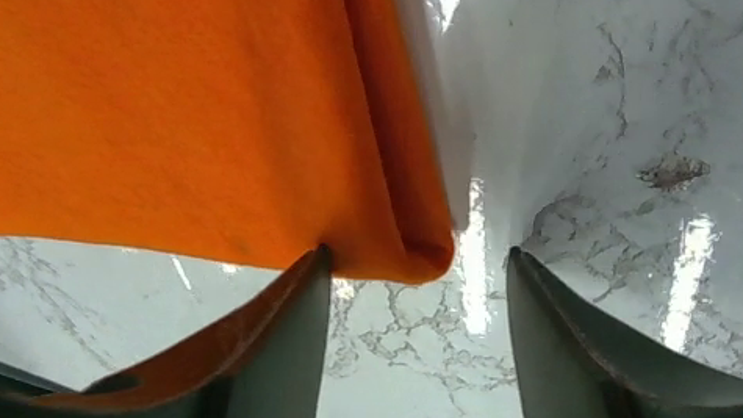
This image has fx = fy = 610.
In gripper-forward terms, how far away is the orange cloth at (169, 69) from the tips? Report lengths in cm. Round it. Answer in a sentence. The axial distance from the jaws to the orange cloth at (169, 69) is 3 cm.
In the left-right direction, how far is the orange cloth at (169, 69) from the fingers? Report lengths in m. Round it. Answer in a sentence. The left-right offset of the orange cloth at (169, 69) with respect to the end effector is 0.06 m to the left.
